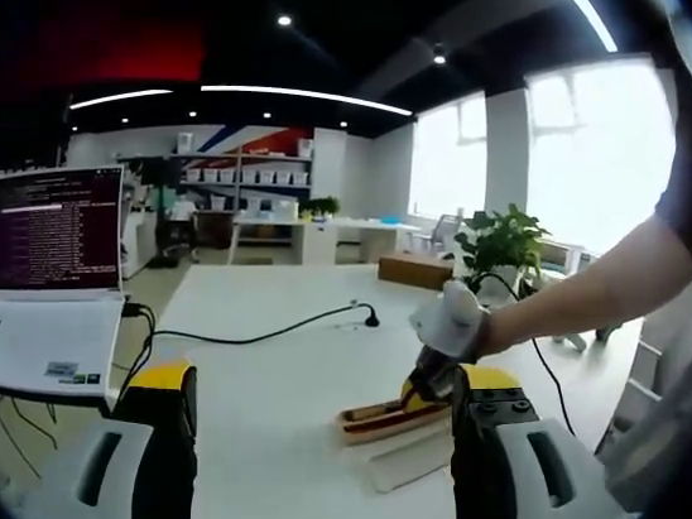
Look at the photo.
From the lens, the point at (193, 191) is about 5063 mm away.
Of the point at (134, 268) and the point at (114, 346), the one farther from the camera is the point at (134, 268).
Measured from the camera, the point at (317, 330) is 627 mm away.
